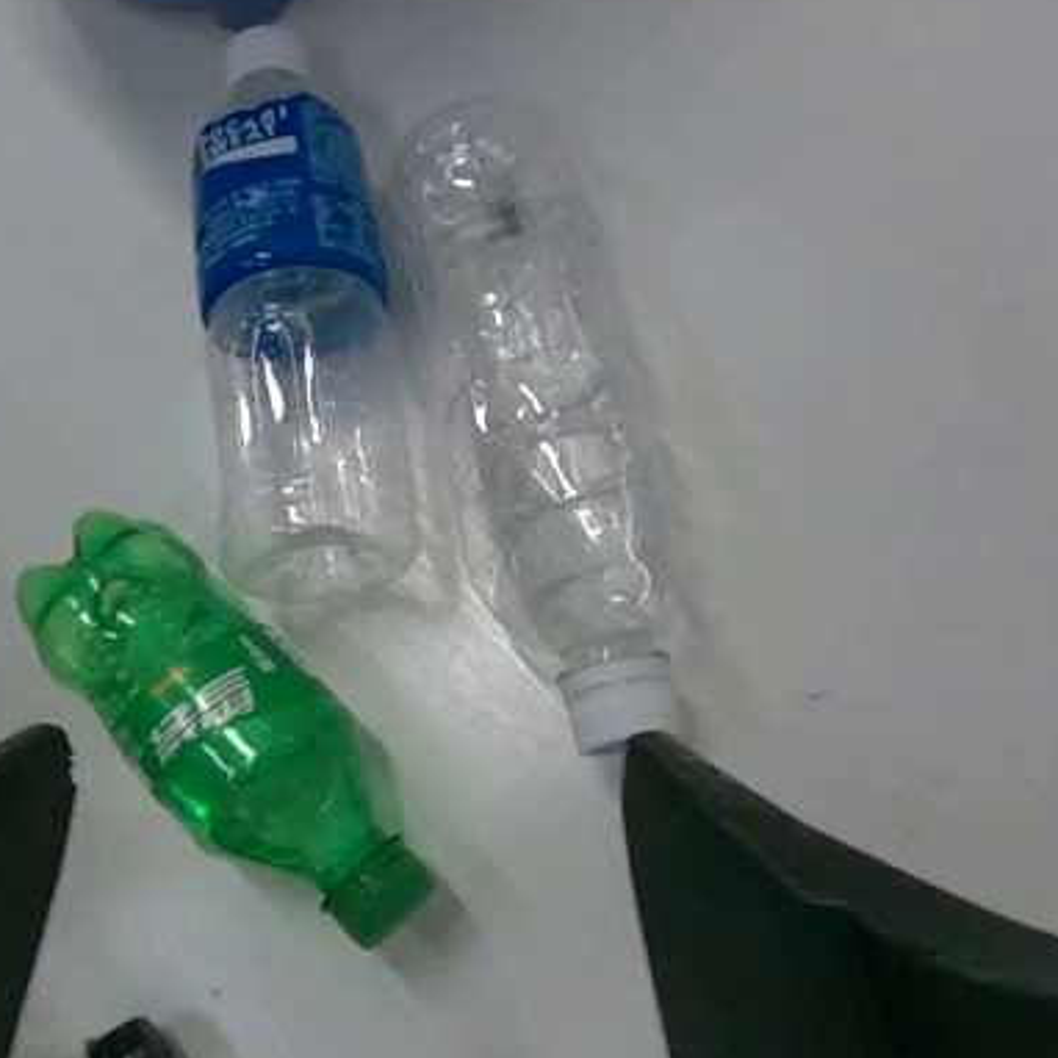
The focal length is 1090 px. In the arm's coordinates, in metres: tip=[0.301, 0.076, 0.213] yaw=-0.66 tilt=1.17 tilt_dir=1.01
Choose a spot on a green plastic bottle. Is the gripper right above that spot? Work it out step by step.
Green plastic bottle: at (239, 740)
Spot straight below the gripper: (519, 854)
Error right in the picture: about -0.073 m
Error up in the picture: about 0.028 m
Picture right, in the arm's axes = (cos(yaw), sin(yaw)) = (cos(-0.66), sin(-0.66)) = (0.790, -0.613)
Picture up, in the arm's axes = (-sin(yaw), cos(yaw)) = (0.613, 0.790)
Move = error right * picture right + error up * picture up = -0.073 * (0.790, -0.613) + 0.028 * (0.613, 0.790) = (-0.041, 0.067) m
Target = tip + move = (0.301, 0.076) + (-0.041, 0.067) = (0.260, 0.143) m
Length of the move = sqrt((-0.041)^2 + 0.067^2) = 0.079 m
Lined up (within 0.02 m)? 0.079 >= 0.02, so no
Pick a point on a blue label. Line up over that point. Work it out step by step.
Blue label: at (283, 200)
Spot straight below the gripper: (519, 854)
Error right in the picture: about -0.063 m
Error up in the picture: about 0.204 m
Picture right, in the arm's axes = (cos(yaw), sin(yaw)) = (cos(-0.66), sin(-0.66)) = (0.790, -0.613)
Picture up, in the arm's axes = (-sin(yaw), cos(yaw)) = (0.613, 0.790)
Move = error right * picture right + error up * picture up = -0.063 * (0.790, -0.613) + 0.204 * (0.613, 0.790) = (0.075, 0.200) m
Target = tip + move = (0.301, 0.076) + (0.075, 0.200) = (0.376, 0.276) m
Length of the move = sqrt(0.075^2 + 0.200^2) = 0.214 m
Lined up already (within 0.02 m)? 0.214 >= 0.02, so no
